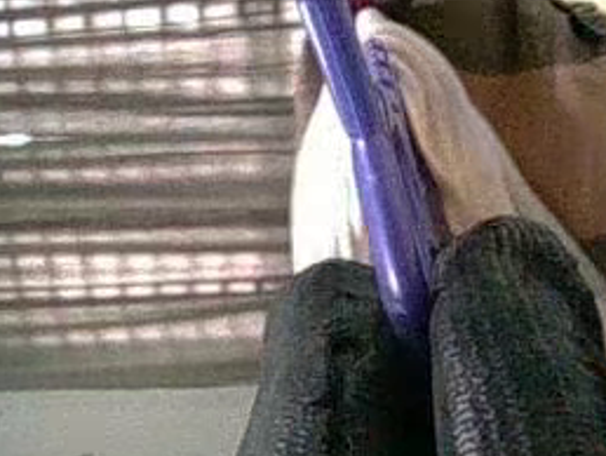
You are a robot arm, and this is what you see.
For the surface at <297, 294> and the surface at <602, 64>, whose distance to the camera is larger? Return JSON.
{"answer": "surface at <602, 64>"}
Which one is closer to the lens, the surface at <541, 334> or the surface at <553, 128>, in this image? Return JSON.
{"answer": "surface at <541, 334>"}
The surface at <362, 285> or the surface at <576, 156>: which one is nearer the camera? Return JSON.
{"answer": "surface at <362, 285>"}
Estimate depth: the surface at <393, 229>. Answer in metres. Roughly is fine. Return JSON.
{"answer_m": 0.09}
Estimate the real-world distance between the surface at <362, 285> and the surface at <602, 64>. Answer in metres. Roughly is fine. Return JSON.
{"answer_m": 0.19}
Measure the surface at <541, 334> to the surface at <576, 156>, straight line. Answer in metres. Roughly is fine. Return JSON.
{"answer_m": 0.18}
